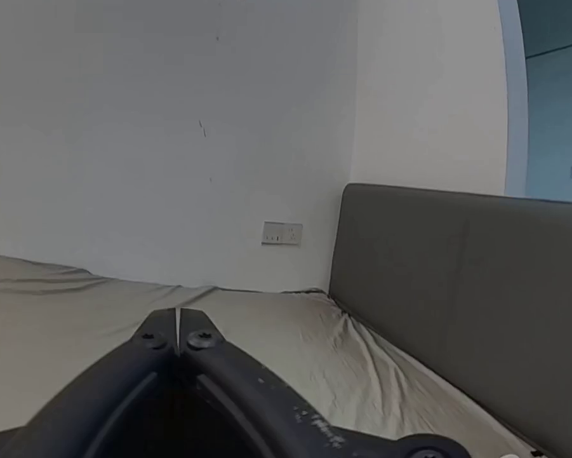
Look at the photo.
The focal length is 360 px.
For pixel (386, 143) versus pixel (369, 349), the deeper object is pixel (386, 143).
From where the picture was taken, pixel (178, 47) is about 1.27 m away.
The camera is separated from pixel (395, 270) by 1.21 m.
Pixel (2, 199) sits 1.13 m from the camera.
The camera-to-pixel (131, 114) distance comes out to 1.26 m.
